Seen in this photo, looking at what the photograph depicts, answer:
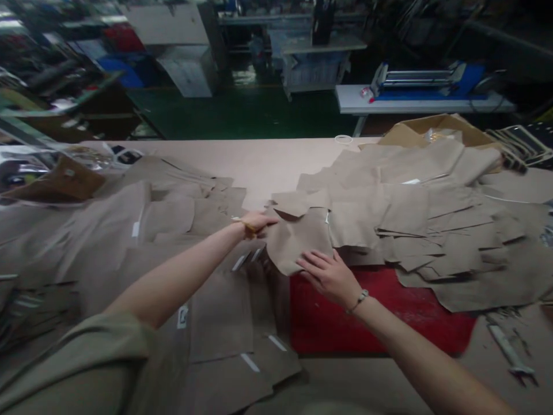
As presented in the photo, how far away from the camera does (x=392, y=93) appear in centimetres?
123.2

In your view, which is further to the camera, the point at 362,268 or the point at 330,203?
the point at 330,203

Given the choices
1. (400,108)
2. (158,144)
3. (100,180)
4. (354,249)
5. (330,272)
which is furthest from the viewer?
(400,108)

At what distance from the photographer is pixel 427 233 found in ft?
1.723

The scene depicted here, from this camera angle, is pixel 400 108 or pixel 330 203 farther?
pixel 400 108

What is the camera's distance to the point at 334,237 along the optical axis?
45.5cm

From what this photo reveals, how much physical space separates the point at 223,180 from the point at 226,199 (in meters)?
0.143

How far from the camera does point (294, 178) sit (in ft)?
2.585

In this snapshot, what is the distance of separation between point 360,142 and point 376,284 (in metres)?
0.838

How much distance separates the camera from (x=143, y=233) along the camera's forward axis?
0.581m

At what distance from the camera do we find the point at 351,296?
327mm

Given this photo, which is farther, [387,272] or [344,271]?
[387,272]

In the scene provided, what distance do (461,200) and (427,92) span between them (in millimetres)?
1314

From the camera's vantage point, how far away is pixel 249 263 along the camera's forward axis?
0.551 metres

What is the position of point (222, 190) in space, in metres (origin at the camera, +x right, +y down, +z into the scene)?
(-0.219, -0.094, 0.760)

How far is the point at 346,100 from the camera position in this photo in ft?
4.306

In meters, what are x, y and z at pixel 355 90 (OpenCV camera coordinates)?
(0.608, -1.202, 1.375)

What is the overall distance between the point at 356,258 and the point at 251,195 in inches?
18.55

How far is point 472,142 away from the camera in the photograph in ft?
2.330

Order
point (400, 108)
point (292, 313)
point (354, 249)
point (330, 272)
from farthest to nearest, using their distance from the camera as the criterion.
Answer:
point (400, 108)
point (354, 249)
point (292, 313)
point (330, 272)

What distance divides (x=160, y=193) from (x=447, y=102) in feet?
6.268

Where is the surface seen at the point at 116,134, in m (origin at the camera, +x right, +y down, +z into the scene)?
(-1.341, -0.815, 1.630)

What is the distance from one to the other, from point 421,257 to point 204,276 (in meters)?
0.564
